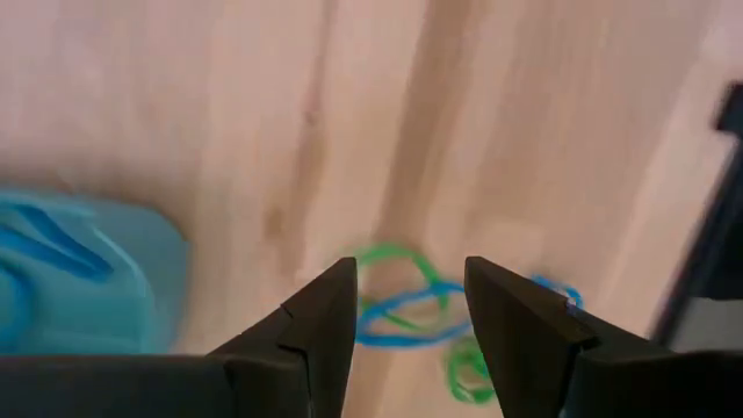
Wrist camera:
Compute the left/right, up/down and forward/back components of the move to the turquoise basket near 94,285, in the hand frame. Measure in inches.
left by 6.2 in, then down by 1.9 in, then forward by 2.9 in
